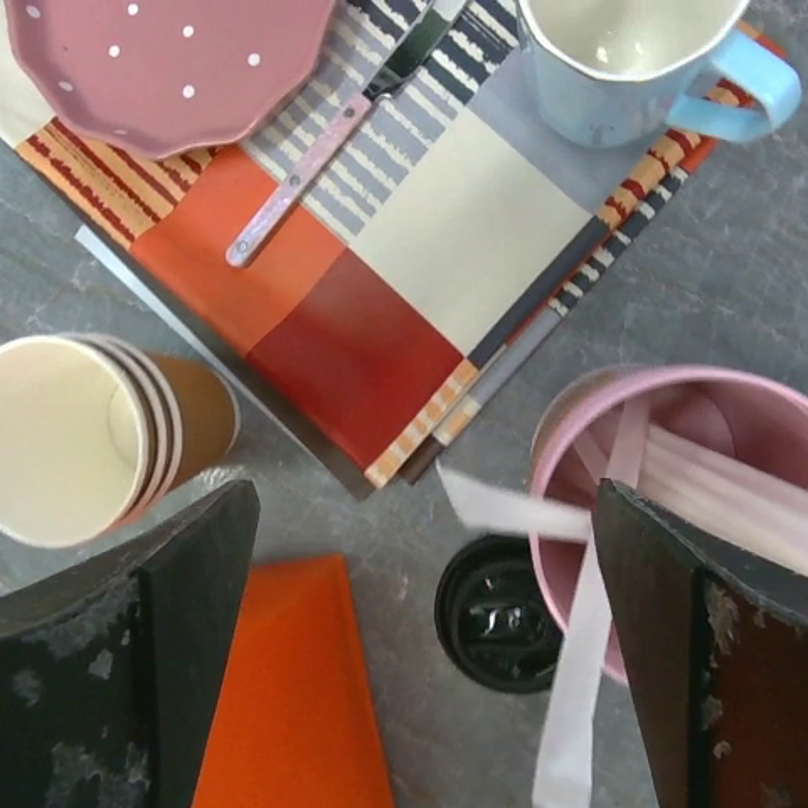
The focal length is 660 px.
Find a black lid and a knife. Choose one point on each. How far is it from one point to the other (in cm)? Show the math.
Black lid: pixel (500, 638), depth ≈ 34.6 cm
Knife: pixel (430, 26), depth ≈ 34.5 cm
Gap across the image ≈ 32.6 cm
Depth gap = 34.6 − 34.5 = 0.1 cm
Distance = √(gap across the image² + depth gap²) = √(32.6² + 0.1²) = 32.6 cm
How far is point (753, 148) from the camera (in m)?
0.331
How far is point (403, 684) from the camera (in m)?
0.376
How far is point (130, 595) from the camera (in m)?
0.089
